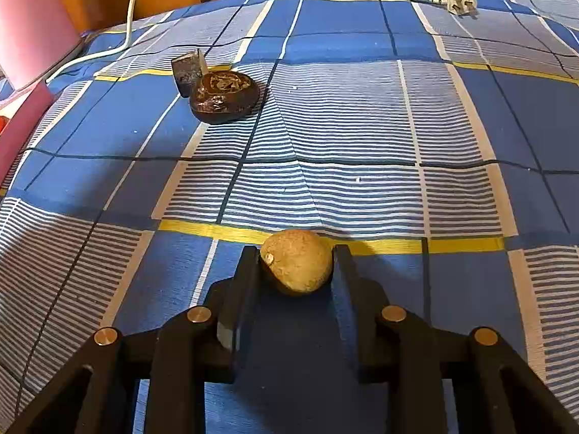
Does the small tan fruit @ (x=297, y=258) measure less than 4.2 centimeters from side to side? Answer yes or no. Yes
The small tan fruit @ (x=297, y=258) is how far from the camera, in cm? About 10.6 centimeters
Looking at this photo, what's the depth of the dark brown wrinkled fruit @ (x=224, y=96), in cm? About 18.5 centimeters
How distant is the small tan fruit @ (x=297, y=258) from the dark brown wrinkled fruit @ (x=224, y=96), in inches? About 4.7 inches
